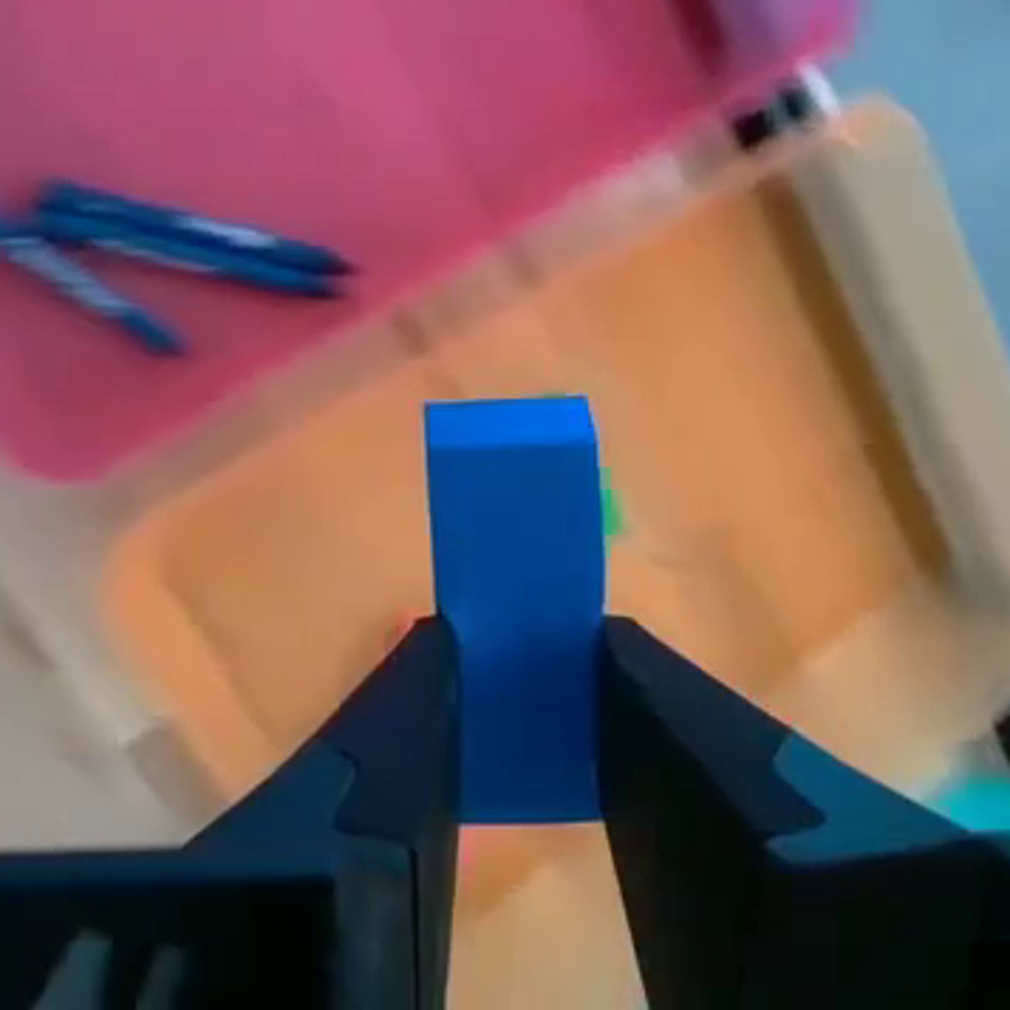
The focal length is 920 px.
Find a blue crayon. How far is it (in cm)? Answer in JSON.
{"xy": [12, 241], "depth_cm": 24.5}
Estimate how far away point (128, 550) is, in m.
0.26
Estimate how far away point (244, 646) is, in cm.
27.6
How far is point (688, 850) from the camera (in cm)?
7.3
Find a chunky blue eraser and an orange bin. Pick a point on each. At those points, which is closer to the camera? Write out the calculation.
Chunky blue eraser: at (507, 448), depth ≈ 9.9 cm
Orange bin: at (847, 558), depth ≈ 34.5 cm
Depths: 9.9 < 34.5
Answer: chunky blue eraser
